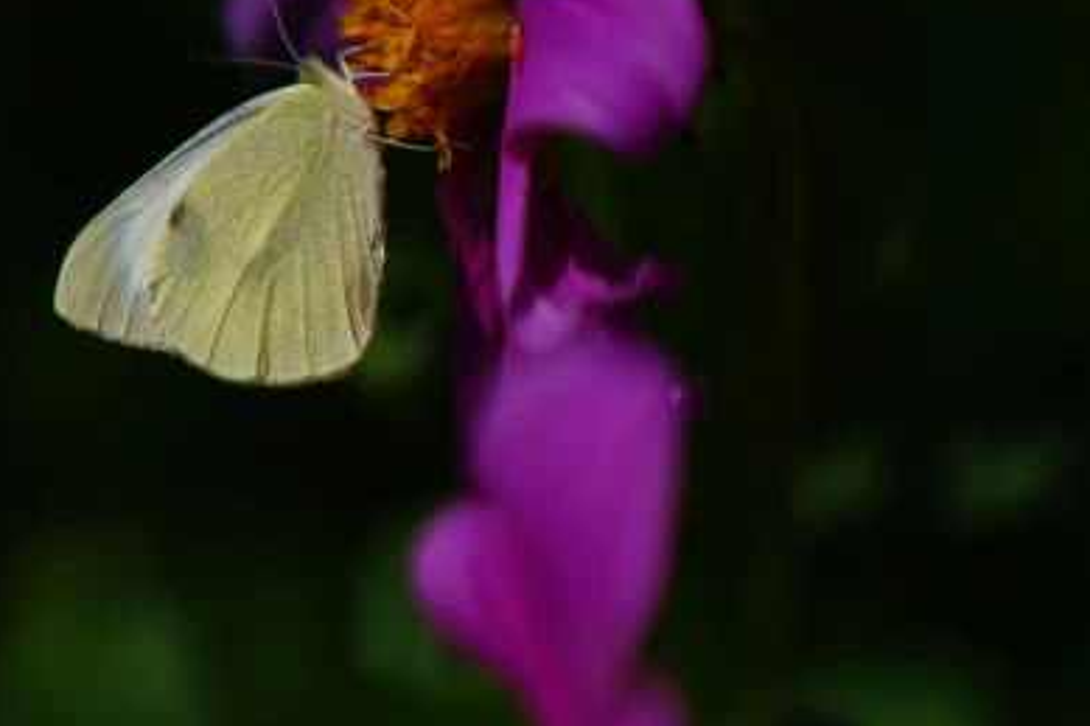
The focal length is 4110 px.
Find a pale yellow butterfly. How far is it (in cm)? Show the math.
Location: (247, 242)
Opposite edges: (105, 337), (376, 144)
Size in pixels = sqrt((376 - 105)**2 + (337 - 144)**2) = 333 px
True size ~ 2.7 cm
Depth = focal length * true size / size in pixels = 4110 * 2.7 / 333 = 33.3 cm
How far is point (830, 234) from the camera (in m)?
0.339
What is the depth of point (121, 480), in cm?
46.4
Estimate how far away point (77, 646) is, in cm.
45.4
